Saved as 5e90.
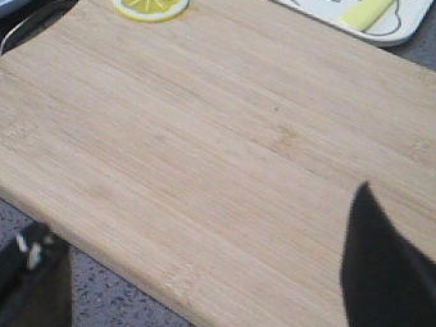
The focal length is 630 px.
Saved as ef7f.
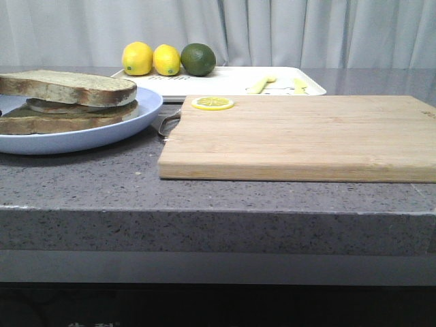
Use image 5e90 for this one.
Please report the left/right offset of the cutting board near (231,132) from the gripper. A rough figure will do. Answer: 2 centimetres to the right
